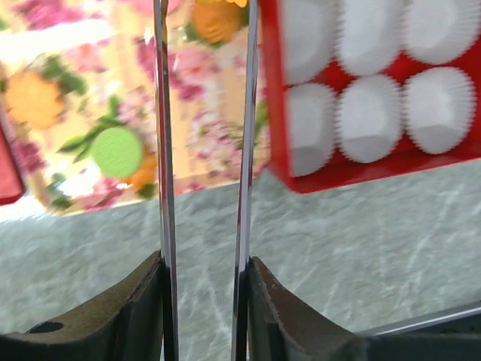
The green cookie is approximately 0.04 m in width.
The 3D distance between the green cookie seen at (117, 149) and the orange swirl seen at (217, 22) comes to 0.13 m.
